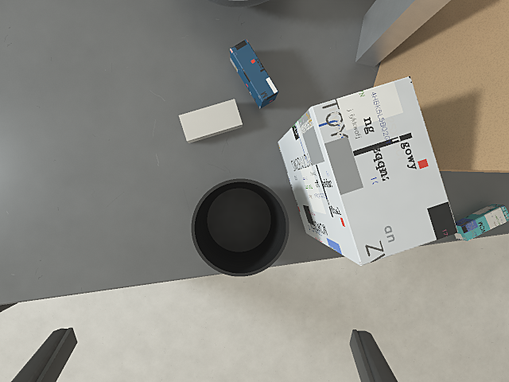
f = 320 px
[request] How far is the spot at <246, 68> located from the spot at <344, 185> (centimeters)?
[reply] 19.0 cm
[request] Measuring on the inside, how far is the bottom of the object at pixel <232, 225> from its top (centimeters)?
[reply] 7.2 cm
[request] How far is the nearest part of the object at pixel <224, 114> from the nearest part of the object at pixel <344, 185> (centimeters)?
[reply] 4.4 cm
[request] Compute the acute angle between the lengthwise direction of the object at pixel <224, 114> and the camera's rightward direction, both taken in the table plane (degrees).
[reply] 17 deg
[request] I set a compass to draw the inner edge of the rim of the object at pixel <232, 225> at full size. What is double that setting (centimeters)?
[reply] 8.2 cm
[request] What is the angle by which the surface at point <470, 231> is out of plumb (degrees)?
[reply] 90 deg
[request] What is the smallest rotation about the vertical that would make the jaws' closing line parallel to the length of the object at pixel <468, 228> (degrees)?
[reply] 26 deg
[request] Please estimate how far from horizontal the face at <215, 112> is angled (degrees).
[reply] 0 deg
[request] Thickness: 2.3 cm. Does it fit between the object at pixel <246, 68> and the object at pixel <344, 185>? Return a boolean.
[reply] true
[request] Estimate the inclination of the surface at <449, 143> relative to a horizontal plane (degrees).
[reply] 75 deg
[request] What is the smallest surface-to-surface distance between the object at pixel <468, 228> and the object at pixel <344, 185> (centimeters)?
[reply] 10.8 cm
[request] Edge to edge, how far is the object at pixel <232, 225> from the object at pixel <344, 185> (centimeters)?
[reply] 2.5 cm
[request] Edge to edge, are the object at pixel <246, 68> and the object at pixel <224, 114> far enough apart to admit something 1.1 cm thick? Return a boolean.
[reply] true
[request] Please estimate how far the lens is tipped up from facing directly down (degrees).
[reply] 4 deg
